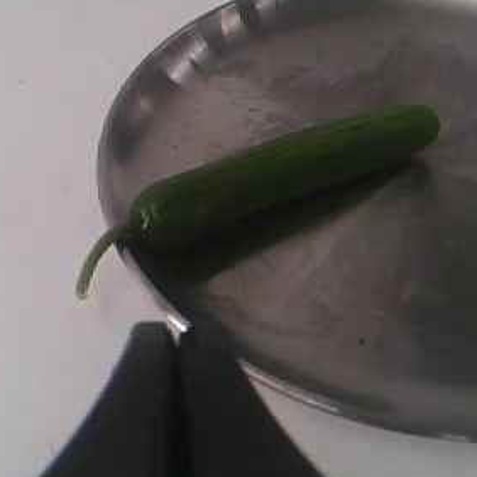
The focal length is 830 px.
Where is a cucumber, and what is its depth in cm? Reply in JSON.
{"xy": [207, 198], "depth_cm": 29.6}
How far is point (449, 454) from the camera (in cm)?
24.2
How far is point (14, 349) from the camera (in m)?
0.281
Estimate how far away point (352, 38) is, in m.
0.390
